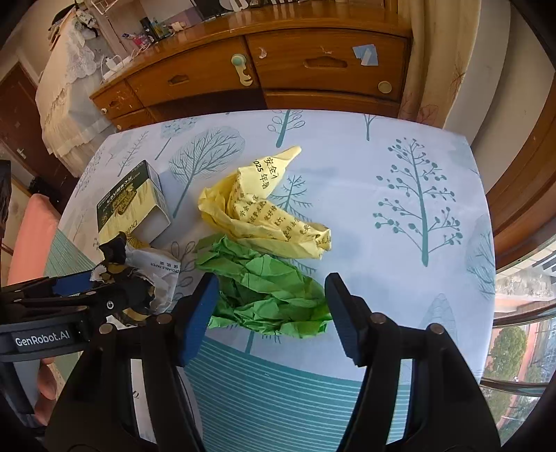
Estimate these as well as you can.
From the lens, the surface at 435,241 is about 0.131 m away.
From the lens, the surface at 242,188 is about 0.131 m away.
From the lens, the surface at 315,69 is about 0.367 m away.
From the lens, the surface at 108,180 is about 0.271 m away.
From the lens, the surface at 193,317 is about 0.079 m away.
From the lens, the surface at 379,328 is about 0.067 m away.
